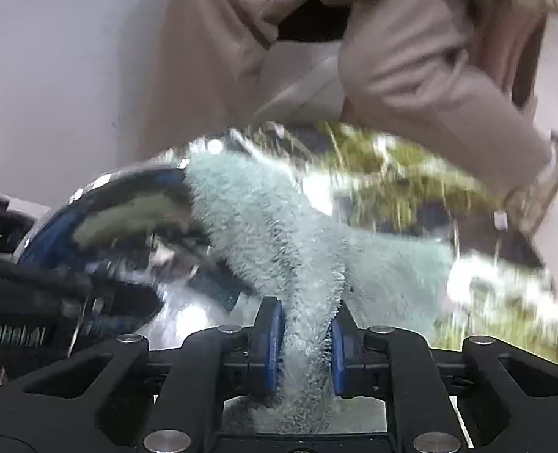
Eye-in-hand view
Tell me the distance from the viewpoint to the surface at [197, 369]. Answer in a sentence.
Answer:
The surface at [197, 369] lies at roughly 8.1 cm from the camera.
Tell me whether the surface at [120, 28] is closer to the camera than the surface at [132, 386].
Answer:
no
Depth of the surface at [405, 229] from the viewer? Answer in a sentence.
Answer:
The distance between the lens and the surface at [405, 229] is 25.3 cm.
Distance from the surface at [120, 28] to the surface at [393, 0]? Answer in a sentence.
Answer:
As the crow flies, the surface at [393, 0] to the surface at [120, 28] is 44.9 cm.
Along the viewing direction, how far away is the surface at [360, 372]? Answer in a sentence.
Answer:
Looking through the camera, the surface at [360, 372] is about 9.4 cm away.
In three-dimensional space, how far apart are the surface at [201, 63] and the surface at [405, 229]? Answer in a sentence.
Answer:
From the surface at [201, 63] to the surface at [405, 229] it is 52.8 cm.
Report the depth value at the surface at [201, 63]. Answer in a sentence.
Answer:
The distance between the camera and the surface at [201, 63] comes out to 67.6 cm.
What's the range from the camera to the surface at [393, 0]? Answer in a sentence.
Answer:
From the viewpoint of this photo, the surface at [393, 0] is 50.6 cm away.
